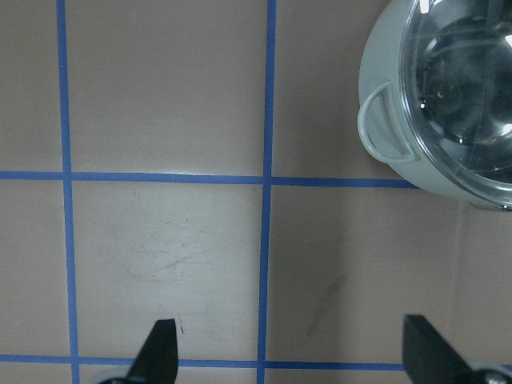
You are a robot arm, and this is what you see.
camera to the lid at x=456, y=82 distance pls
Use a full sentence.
The distance between the lens and the lid at x=456, y=82 is 382mm.
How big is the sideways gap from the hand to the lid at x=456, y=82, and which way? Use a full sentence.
With respect to the gripper tips, the lateral displacement of the lid at x=456, y=82 is 192mm to the right.
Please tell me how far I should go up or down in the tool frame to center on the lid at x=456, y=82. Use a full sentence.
In the gripper's frame, the lid at x=456, y=82 sits relative to its pointing line, up or down, at 148mm up.
